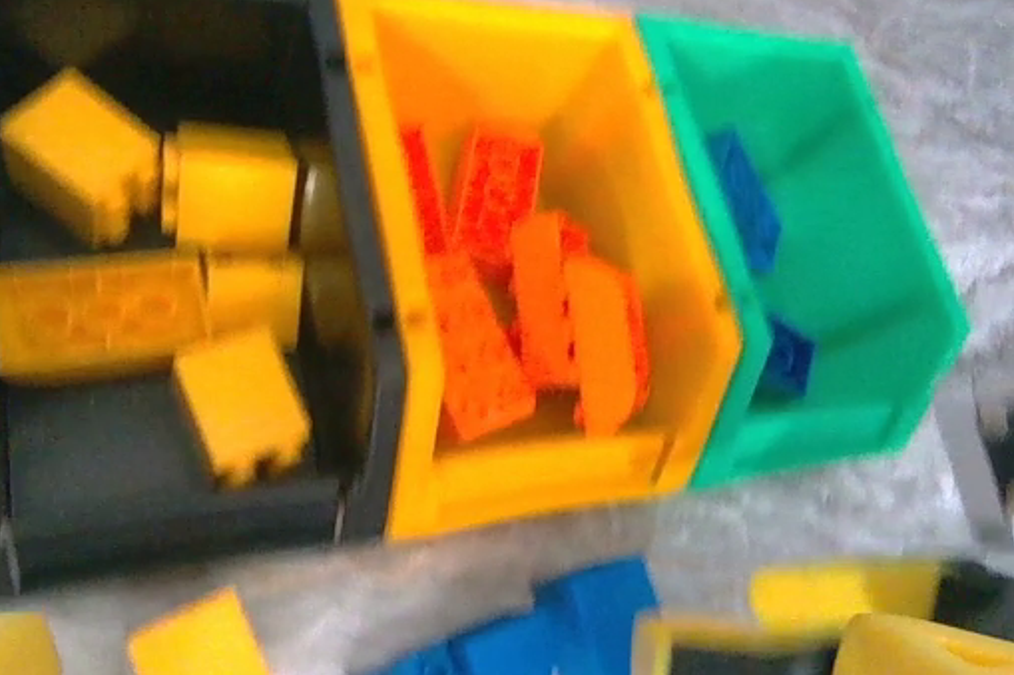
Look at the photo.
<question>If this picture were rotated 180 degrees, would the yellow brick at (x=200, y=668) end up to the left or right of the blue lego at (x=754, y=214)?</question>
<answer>right</answer>
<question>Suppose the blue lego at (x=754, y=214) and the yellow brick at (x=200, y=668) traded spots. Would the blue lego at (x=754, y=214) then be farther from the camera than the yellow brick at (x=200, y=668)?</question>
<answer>no</answer>
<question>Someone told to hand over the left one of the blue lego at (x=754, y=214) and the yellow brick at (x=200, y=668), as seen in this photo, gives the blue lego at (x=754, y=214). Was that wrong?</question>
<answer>yes</answer>
